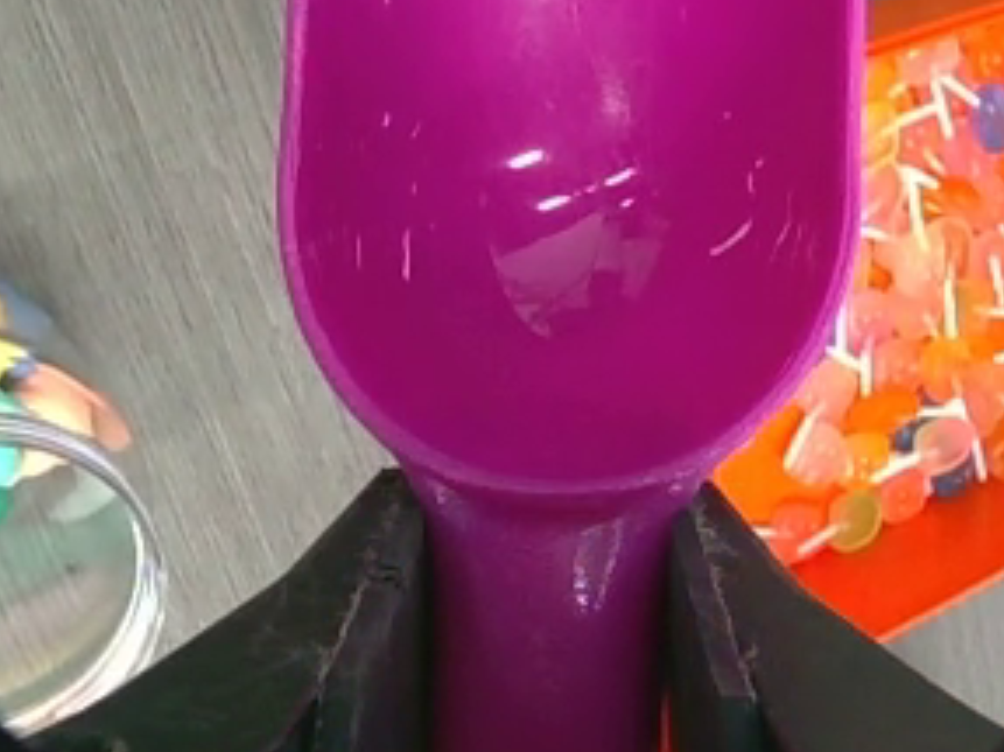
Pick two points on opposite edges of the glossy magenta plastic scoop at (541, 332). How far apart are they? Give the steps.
Physical size ≈ 4.9 cm
Edge pixels: (302, 322), (816, 344)
Size in the image = √((816 − 302)² + (344 − 322)²) = 514 px
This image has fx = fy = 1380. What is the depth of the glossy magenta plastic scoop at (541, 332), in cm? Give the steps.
Depth = focal length × physical size ÷ size in the image = 1380 × 4.9 ÷ 514 = 13.2 cm
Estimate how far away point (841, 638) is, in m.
0.096
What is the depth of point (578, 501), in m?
0.124
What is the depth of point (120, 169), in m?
0.339
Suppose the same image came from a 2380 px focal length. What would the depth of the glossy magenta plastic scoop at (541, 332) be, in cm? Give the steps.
Depth = focal length × physical size ÷ size in the image = 2380 × 4.9 ÷ 514 = 22.7 cm
